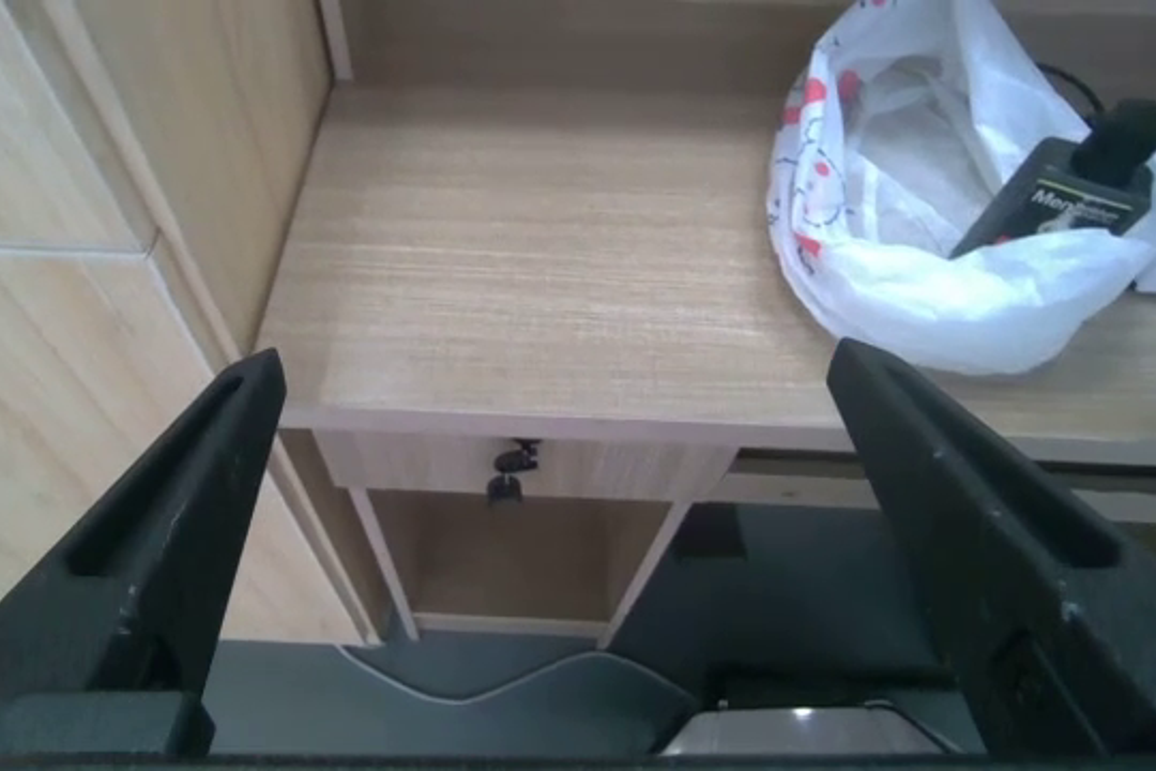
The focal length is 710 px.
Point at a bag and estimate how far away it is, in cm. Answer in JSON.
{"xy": [923, 108], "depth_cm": 58.1}
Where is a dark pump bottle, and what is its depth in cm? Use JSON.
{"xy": [1080, 183], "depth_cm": 40.3}
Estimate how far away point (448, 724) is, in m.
1.001
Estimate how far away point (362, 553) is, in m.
0.840
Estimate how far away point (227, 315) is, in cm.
41.7
